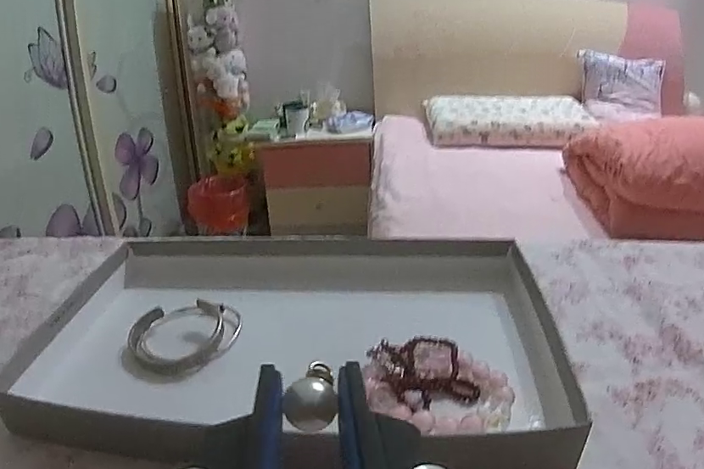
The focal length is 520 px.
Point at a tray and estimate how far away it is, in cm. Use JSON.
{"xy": [314, 299], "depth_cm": 39.8}
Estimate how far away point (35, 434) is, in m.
0.269
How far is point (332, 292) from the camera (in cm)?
40.4
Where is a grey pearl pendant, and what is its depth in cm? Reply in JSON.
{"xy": [310, 403], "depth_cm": 11.8}
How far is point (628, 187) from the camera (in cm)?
105.1
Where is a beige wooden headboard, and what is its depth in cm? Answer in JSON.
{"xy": [437, 42], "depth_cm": 206.7}
